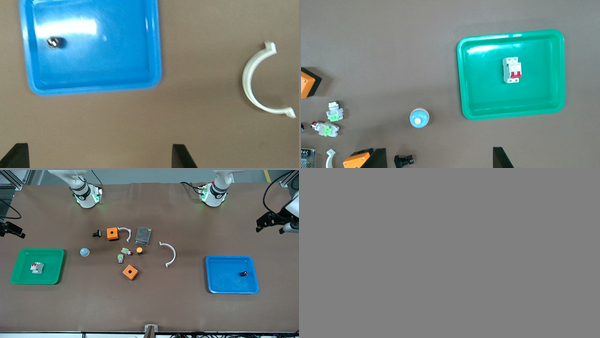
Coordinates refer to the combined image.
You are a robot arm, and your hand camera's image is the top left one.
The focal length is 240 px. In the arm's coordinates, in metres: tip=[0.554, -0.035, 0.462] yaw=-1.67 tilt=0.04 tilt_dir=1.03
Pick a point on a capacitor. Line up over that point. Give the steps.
Capacitor: pixel (55, 43)
Where the gripper would land: (117, 76)
Gap right in the picture ≈ -0.143 m
Gap up in the picture ≈ 0.087 m
Picture right, in the arm's axes = (cos(yaw), sin(yaw)) = (cos(-1.67), sin(-1.67)) = (-0.099, -0.995)
Picture up, in the arm's axes = (-sin(yaw), cos(yaw)) = (0.995, -0.099)
Move = gap right · picture right + gap up · picture up = -0.143 · (-0.099, -0.995) + 0.087 · (0.995, -0.099) = (0.101, 0.134) m
Target = tip + move = (0.554, -0.035) + (0.101, 0.134) = (0.655, 0.099) m
Distance to move = √(0.101² + 0.134²) = 0.168 m
Already lined up (within 0.02 m)? 0.168 ≥ 0.02, so no
